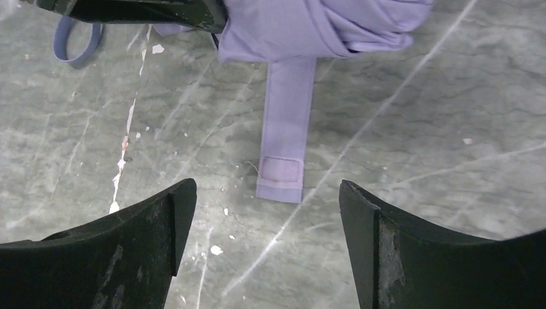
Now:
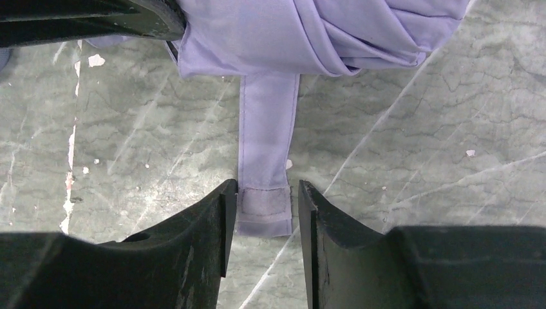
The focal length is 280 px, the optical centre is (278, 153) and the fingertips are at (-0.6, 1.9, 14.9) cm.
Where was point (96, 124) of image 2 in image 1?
[151, 98]
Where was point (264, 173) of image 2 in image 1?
[282, 145]
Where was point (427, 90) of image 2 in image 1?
[427, 82]
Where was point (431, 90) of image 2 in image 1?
[430, 82]
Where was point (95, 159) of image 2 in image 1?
[146, 126]
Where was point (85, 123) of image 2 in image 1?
[143, 97]
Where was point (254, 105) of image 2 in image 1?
[278, 89]
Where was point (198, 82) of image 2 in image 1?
[233, 68]
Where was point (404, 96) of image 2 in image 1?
[405, 87]
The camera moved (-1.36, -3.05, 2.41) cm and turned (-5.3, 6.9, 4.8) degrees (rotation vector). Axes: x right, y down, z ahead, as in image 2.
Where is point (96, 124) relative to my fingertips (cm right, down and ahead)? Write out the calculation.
Match in image 1: (151, 98)
Lens distortion: small
Corrected for the turn = (151, 98) rotated by (5.3, -6.9, -4.8) degrees = (99, 79)
Disparity in y = 79 - 124 = -45 px
Pixels from centre = 79 - 153 = -74 px
Depth = (focal length × move down - pixels from centre × move ahead) / disparity = (280 × (-3.05) - (-74) × 2.41) / (-45) = (-854 - (-178.34)) / (-45) = -675.66 / (-45) = 15.0 cm
Right of the camera = (x - centre x) × depth / focal length = (96 - 278) × 15.0 / 280 = -9.8 cm
Down from the camera = (y - centre y) × depth / focal length = (124 - 153) × 15.0 / 280 = -1.6 cm
Offset = (right, down, depth) - fingertips = (-9.8, -1.6, 15.0) - (-0.6, 1.9, 14.9) = (-9.2, -3.5, 0.1) cm
Is that point where the fingertips would close? no
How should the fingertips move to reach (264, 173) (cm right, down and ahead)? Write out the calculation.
Match in image 1: (282, 145)
Lens distortion: small
Corrected for the turn = (282, 145) rotated by (5.3, -6.9, -4.8) degrees = (246, 120)
Disparity in y = 120 - 173 = -53 px
Pixels from centre = 120 - 153 = -33 px
Depth = (focal length × move down - pixels from centre × move ahead) / disparity = (280 × (-3.05) - (-33) × 2.41) / (-53) = (-854 - (-79.53)) / (-53) = -774.47 / (-53) = 14.6 cm
Right of the camera = (x - centre x) × depth / focal length = (264 - 278) × 14.6 / 280 = -0.7 cm
Down from the camera = (y - centre y) × depth / focal length = (173 - 153) × 14.6 / 280 = 1.0 cm
Offset = (right, down, depth) - fingertips = (-0.7, 1.0, 14.6) - (-0.6, 1.9, 14.9) = (-0.1, -0.9, -0.3) cm
Is that point where the fingertips would close? yes
